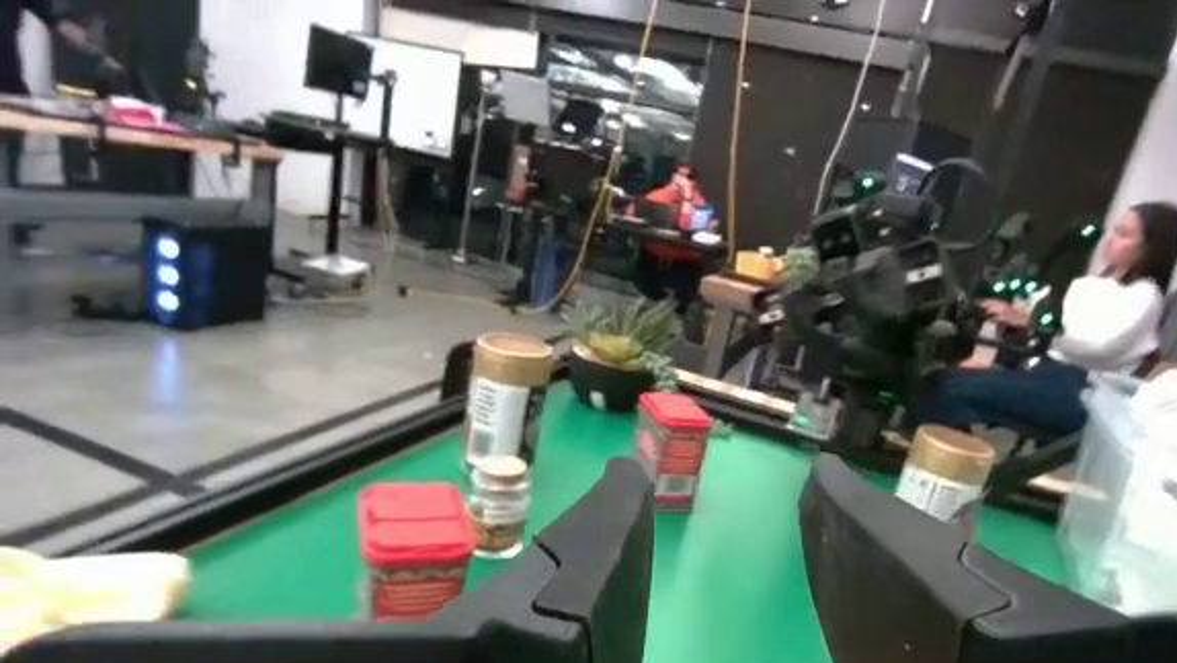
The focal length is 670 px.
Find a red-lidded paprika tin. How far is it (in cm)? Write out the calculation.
Location: (417, 526)
Edge pixels: (361, 551), (472, 551)
Span in the image = 472 - 361 = 111 px
True span ~ 4.6 cm
Depth = focal length * true span / span in the image = 670 * 4.6 / 111 = 27.8 cm
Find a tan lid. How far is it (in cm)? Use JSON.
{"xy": [954, 454], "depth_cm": 50.7}
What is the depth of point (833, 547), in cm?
8.8
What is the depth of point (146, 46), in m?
3.335
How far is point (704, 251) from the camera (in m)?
4.066
